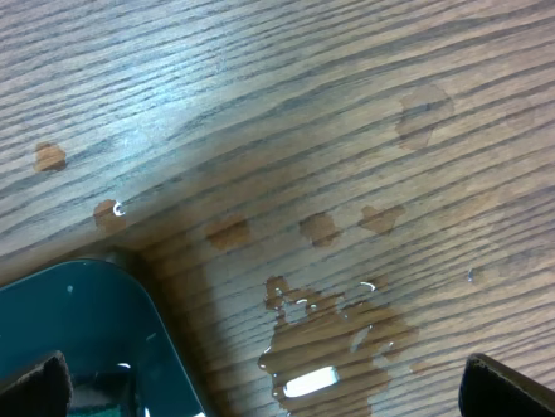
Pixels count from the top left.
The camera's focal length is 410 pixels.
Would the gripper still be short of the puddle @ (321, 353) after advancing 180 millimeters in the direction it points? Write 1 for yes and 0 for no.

0

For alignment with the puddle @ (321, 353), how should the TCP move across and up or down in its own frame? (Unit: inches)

right by 1.1 / down by 2.9

